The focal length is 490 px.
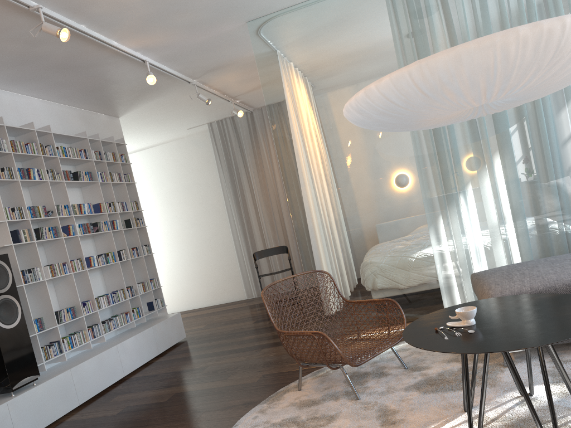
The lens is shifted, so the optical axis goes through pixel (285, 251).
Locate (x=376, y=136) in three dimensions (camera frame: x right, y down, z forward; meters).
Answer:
(0.73, -0.92, 3.96)

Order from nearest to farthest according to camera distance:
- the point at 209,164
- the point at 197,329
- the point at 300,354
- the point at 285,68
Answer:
the point at 300,354, the point at 285,68, the point at 197,329, the point at 209,164

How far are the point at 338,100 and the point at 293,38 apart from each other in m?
0.63

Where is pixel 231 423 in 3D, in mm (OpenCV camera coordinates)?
(-321, 1027, 2940)

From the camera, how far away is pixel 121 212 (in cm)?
533

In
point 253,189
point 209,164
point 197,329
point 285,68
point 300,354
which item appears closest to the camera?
point 300,354

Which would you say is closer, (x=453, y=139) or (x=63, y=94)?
(x=453, y=139)

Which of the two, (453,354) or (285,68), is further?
(285,68)

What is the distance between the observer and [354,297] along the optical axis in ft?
13.7

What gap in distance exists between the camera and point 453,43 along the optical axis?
3.73 metres

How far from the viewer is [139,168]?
818 centimetres

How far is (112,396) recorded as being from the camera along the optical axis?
4.11 m

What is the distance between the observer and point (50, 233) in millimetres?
4278

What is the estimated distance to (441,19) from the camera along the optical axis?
3736mm

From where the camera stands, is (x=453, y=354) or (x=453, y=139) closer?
(x=453, y=354)

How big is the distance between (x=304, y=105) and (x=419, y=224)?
1.36 m

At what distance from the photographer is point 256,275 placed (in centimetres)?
749

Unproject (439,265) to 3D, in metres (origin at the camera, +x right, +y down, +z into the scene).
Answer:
(1.23, 0.12, 3.96)

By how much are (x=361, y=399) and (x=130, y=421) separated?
1.63 metres

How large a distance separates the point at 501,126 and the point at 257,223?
4.25m

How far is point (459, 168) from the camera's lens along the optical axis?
12.6 ft

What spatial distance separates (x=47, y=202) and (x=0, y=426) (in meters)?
1.95

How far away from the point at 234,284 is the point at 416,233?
14.8ft
